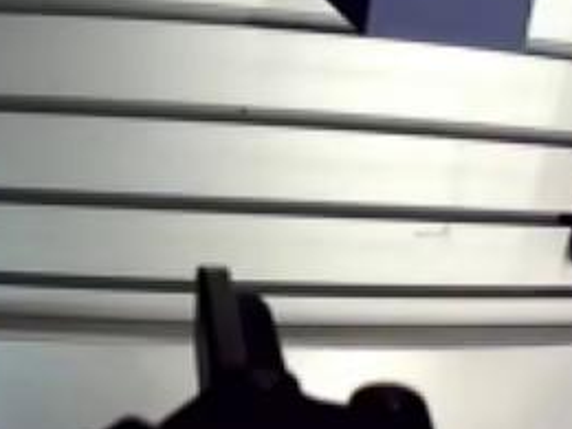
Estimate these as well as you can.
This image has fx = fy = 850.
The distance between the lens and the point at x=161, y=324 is 462 millimeters.
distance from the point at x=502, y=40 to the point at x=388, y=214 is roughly 142 millimeters
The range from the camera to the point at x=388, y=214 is 461 millimeters.
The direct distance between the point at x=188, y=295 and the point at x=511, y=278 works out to 193 millimeters.
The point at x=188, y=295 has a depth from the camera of 459 millimeters.
